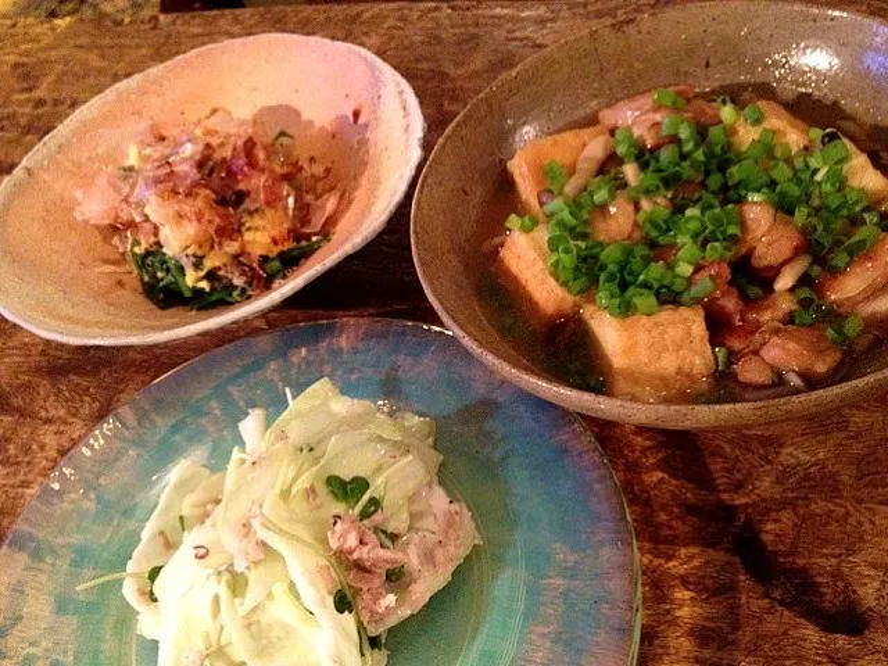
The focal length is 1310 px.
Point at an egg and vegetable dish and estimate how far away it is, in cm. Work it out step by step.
Pixel: (211, 210)
Endpoints: (78, 218), (342, 201)
Size in pixels = √((342 − 78)² + (218 − 201)²) = 265 px
Real size ≈ 10.0 cm
Depth = focal length × real size ÷ size in pixels = 1310 × 10.0 ÷ 265 = 49.4 cm
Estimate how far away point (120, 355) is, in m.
0.48
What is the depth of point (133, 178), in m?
0.51
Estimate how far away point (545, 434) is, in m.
0.41
